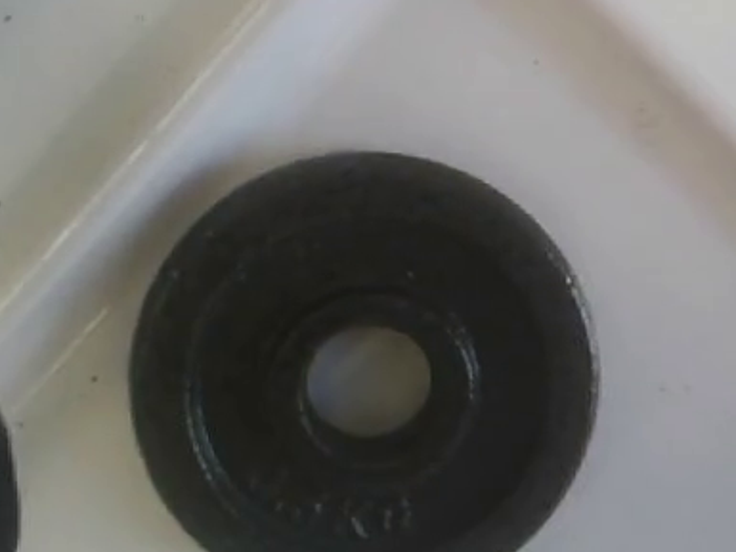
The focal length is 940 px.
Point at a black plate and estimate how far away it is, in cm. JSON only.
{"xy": [362, 377], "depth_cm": 17.9}
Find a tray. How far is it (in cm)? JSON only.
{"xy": [666, 226], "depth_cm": 18.6}
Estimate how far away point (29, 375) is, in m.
0.179
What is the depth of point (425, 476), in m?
0.171
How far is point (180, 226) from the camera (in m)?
0.179
